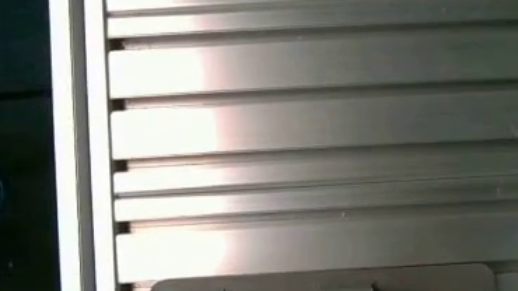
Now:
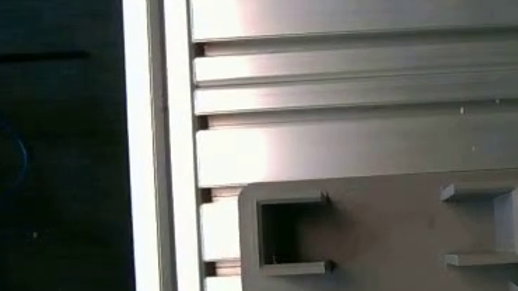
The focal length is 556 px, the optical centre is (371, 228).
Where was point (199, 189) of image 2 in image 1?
[118, 284]
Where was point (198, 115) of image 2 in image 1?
[117, 221]
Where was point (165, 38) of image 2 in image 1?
[90, 158]
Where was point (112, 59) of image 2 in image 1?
hidden
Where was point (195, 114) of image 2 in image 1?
[115, 220]
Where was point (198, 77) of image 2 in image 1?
[117, 189]
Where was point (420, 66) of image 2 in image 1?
[306, 179]
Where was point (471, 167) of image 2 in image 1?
[347, 265]
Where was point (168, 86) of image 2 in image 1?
[93, 199]
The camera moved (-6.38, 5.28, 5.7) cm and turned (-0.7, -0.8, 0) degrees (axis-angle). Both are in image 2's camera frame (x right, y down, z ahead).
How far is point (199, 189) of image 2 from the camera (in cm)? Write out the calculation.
Match in image 1: (118, 284)
Lens distortion: small
With the camera's turn undone = (118, 284) rotated by (0.7, 0.8, 0) degrees = (128, 277)
Disparity in y = 277 - 189 = 88 px
Pixels from centre = 277 - 228 = 49 px
Depth = (focal length · move down - pixels from centre · move ahead) / disparity = (556 · 5.28 - 49 · 5.7) / 88 = (2935.68 - 279.3) / 88 = 2656.38 / 88 = 30.2 cm
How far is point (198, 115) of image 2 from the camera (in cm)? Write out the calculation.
Match in image 1: (117, 221)
Lens distortion: small
With the camera's turn undone = (117, 221) rotated by (0.7, 0.8, 0) degrees = (126, 214)
Disparity in y = 214 - 115 = 99 px
Pixels from centre = 214 - 228 = -14 px
Depth = (focal length · move down - pixels from centre · move ahead) / disparity = (556 · 5.28 - (-14) · 5.7) / 99 = (2935.68 - (-79.8)) / 99 = 3015.48 / 99 = 30.5 cm
